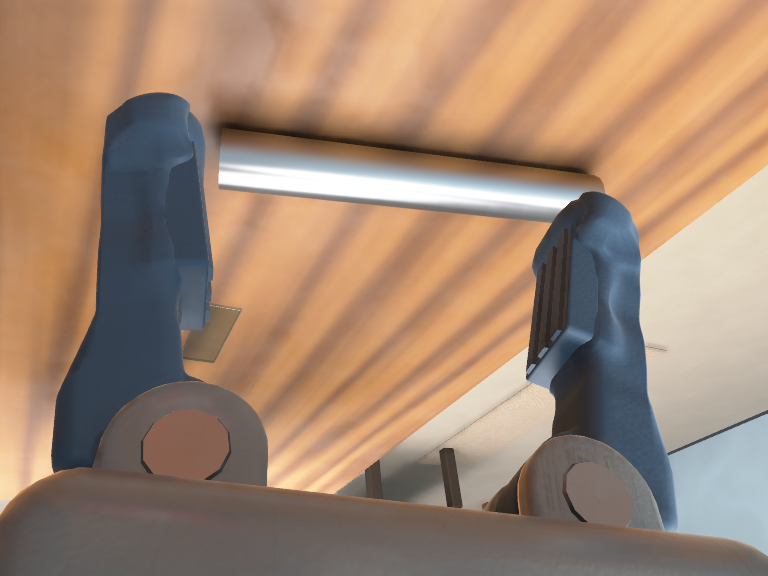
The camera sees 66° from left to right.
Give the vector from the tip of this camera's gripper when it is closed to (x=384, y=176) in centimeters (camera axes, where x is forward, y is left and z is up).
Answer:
(13.5, 0.0, 2.8)

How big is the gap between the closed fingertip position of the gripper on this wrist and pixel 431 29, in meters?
0.131

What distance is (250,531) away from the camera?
0.045 metres

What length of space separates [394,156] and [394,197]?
18 millimetres

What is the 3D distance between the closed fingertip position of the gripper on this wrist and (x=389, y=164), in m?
0.140

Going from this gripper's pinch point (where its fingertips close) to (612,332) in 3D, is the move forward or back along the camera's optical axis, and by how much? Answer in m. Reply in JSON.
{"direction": "back", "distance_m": 0.024}

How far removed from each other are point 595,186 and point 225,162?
173 mm

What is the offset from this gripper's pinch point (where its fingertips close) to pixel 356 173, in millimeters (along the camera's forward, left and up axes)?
(132, 12, 29)

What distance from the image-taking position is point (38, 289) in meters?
0.337

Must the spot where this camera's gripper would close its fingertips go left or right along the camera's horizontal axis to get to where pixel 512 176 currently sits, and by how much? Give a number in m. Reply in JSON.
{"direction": "right", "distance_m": 0.060}

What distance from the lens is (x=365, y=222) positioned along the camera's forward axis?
0.314 m

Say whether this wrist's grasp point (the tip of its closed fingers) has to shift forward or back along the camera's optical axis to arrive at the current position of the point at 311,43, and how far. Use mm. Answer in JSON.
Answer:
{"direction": "forward", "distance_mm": 104}

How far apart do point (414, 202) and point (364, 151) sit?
0.032 metres

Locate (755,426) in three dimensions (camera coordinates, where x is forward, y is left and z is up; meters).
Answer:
(3.038, -1.928, -0.719)

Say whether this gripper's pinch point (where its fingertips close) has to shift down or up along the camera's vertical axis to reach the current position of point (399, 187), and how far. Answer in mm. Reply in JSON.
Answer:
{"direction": "up", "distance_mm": 24}

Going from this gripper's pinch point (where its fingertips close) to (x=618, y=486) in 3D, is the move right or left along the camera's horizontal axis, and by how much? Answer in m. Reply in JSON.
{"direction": "right", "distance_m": 0.030}

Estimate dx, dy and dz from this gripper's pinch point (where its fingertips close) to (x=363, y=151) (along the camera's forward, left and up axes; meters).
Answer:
(0.136, 0.009, 0.039)

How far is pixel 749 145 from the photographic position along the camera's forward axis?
0.292 m

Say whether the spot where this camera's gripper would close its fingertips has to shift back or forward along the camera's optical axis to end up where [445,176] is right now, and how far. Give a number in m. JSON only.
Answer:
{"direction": "forward", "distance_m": 0.142}

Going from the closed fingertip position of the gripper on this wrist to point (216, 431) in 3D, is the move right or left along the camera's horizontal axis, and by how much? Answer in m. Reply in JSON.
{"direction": "left", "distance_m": 0.019}
